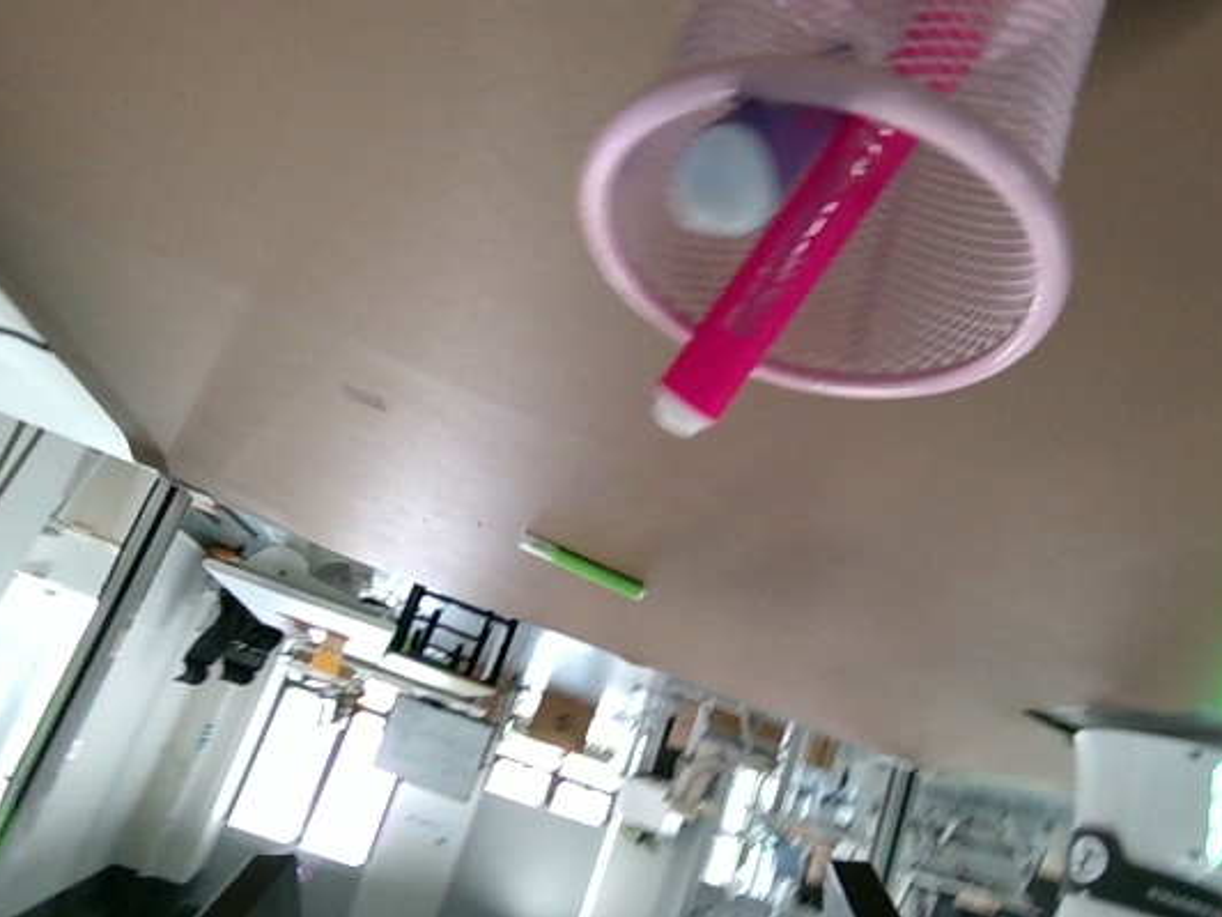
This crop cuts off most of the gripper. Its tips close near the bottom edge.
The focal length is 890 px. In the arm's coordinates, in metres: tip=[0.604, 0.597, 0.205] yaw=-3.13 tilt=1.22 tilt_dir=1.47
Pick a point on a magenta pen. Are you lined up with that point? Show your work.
Magenta pen: at (798, 256)
Where the gripper would land, going straight down: (725, 377)
Offset right in the image ≈ 0.007 m
Offset up in the image ≈ 0.018 m
Image right, in the arm's axes = (cos(yaw), sin(yaw)) = (cos(-3.13), sin(-3.13)) = (-1.000, -0.012)
Image up, in the arm's axes = (-sin(yaw), cos(yaw)) = (0.012, -1.000)
Move = offset right · image right + offset up · image up = 0.007 · (-1.000, -0.012) + 0.018 · (0.012, -1.000) = (-0.007, -0.018) m
Goal = tip + move = (0.604, 0.597) + (-0.007, -0.018) = (0.597, 0.579) m
Length of the move = √((-0.007)² + (-0.018)²) = 0.019 m
Lined up (within 0.02 m)? 0.019 < 0.02, so yes
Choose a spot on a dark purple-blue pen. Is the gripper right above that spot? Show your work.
Dark purple-blue pen: at (729, 173)
Where the gripper would land, going straight down: (725, 377)
Offset right in the image ≈ -0.010 m
Offset up in the image ≈ 0.038 m
Image right, in the arm's axes = (cos(yaw), sin(yaw)) = (cos(-3.13), sin(-3.13)) = (-1.000, -0.012)
Image up, in the arm's axes = (-sin(yaw), cos(yaw)) = (0.012, -1.000)
Move = offset right · image right + offset up · image up = -0.010 · (-1.000, -0.012) + 0.038 · (0.012, -1.000) = (0.010, -0.038) m
Goal = tip + move = (0.604, 0.597) + (0.010, -0.038) = (0.614, 0.559) m
Length of the move = √(0.010² + (-0.038)²) = 0.039 m
Lined up (within 0.02 m)? 0.039 ≥ 0.02, so no
